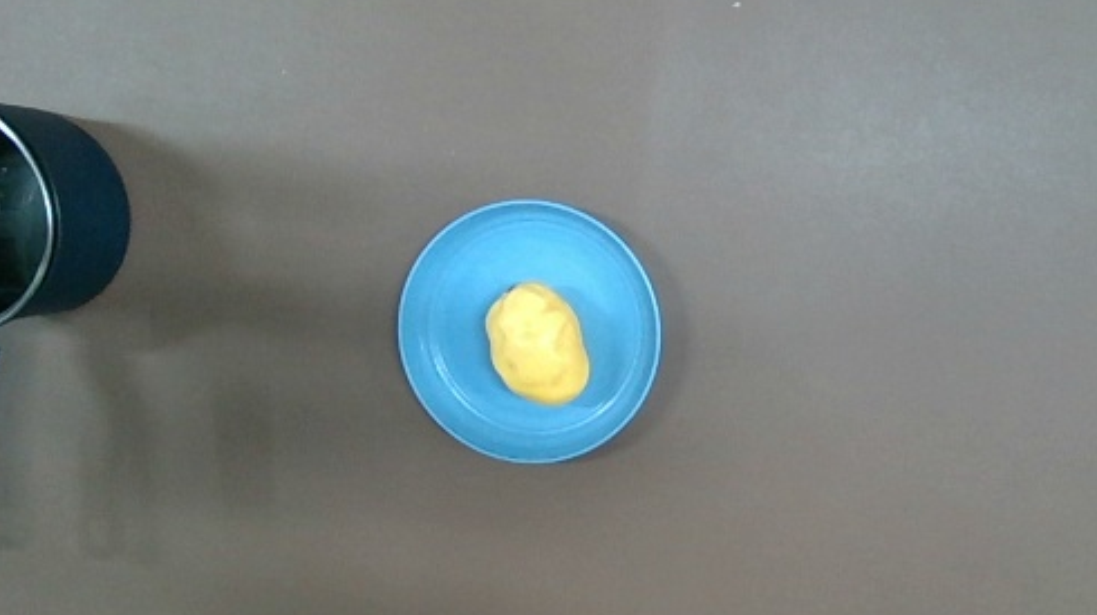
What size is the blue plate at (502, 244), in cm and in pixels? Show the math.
Actual span ≈ 19.7 cm
Opposite edges: (399, 332), (659, 332)
Span in the image = 659 - 399 = 260 px
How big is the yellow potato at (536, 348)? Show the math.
Actual span ≈ 8.9 cm
Opposite edges: (519, 284), (552, 403)
Span in the image = √((552 - 519)² + (403 - 284)²) = 123 px
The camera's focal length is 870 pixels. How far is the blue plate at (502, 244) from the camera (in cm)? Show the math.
Distance from the camera = focal length · actual span / span in the image = 870 · 19.7 / 260 = 65.9 cm
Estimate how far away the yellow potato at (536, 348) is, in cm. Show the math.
Distance from the camera = focal length · actual span / span in the image = 870 · 8.9 / 123 = 63.0 cm
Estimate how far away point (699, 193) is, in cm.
64.6
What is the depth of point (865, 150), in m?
0.634
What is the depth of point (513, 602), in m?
0.701
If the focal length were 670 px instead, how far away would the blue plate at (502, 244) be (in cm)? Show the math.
Distance from the camera = focal length · actual span / span in the image = 670 · 19.7 / 260 = 50.8 cm
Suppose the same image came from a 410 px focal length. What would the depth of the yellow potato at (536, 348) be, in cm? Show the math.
Distance from the camera = focal length · actual span / span in the image = 410 · 8.9 / 123 = 29.7 cm
